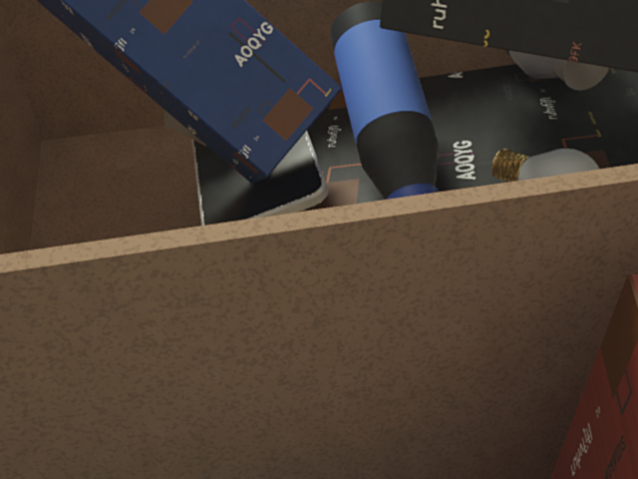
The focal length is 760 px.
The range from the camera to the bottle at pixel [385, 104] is 40.7 cm.
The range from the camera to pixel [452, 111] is 49.8 cm.
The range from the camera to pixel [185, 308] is 22.8 cm.
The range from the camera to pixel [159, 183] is 58.2 cm.
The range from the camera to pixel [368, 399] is 28.0 cm.
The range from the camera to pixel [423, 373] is 27.6 cm.
